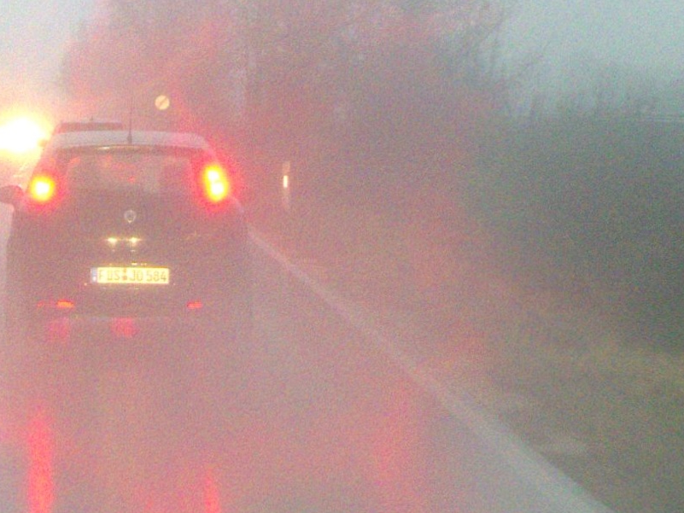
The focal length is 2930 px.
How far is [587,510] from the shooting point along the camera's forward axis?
12.3m

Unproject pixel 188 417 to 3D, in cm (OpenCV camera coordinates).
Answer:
(-97, 102, 1860)

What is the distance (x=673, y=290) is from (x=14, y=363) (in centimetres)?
1638

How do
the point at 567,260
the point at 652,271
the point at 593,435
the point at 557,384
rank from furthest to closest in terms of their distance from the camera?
the point at 567,260 > the point at 652,271 > the point at 557,384 > the point at 593,435

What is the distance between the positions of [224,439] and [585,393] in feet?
12.0

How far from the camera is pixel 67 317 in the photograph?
731 inches

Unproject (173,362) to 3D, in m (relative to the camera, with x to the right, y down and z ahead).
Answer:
(-1.07, 0.67, 18.58)

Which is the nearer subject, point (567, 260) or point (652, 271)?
point (652, 271)

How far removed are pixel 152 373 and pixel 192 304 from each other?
0.50 metres

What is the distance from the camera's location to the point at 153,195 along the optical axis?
1857 cm

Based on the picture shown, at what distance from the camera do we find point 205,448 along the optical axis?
18.6m

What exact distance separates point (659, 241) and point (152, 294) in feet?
53.6

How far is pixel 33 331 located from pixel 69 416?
0.62 meters

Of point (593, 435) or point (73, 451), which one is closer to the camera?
point (593, 435)

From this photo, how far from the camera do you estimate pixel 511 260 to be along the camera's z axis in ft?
133

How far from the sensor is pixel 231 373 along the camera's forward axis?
18.6m

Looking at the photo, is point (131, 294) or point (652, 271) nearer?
point (131, 294)

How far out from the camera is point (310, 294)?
1856 cm

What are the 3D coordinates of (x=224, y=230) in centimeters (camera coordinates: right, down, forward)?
(-75, -16, 1856)

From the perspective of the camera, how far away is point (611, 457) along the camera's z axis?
45.0 feet

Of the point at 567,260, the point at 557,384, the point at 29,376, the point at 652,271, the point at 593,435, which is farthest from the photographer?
the point at 567,260

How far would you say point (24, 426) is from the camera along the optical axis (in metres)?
18.4

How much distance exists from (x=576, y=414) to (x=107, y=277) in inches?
168
